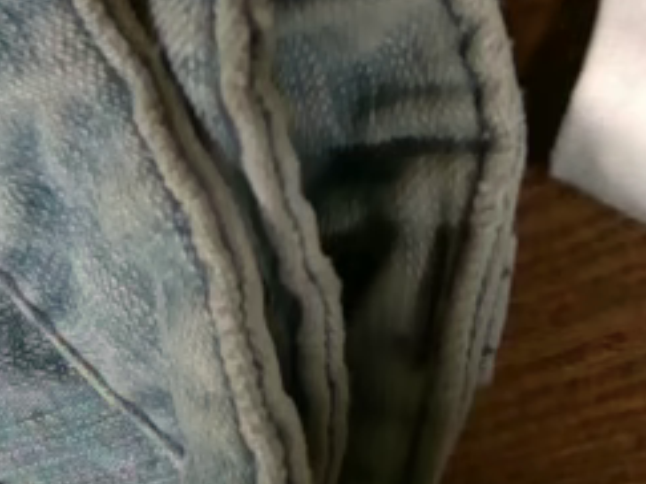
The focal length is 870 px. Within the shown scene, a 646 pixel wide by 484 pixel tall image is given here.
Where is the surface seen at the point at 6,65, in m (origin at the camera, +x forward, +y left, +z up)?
(0.073, 0.027, 0.015)

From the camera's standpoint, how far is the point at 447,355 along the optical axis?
78mm

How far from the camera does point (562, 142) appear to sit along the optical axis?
79 millimetres

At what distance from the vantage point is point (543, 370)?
3.47 inches

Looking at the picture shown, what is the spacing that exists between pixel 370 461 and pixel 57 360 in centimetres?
3.5

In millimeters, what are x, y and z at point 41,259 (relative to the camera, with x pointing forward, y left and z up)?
(84, 28, -2)

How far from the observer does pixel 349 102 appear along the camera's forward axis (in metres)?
0.076

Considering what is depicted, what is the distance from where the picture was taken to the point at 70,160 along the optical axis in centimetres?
7.4

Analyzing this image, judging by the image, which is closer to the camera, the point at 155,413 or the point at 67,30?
the point at 67,30

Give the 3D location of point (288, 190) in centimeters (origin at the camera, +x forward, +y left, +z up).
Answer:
(7.1, 0.3, 0.4)

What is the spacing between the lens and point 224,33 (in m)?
0.064

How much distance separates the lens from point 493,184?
7.5 centimetres

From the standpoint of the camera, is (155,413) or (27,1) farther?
(155,413)

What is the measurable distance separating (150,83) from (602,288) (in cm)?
4.7

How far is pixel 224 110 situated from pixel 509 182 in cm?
2.6

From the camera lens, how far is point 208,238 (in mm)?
69

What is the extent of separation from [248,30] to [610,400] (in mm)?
51

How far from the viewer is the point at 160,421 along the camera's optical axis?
0.091 m
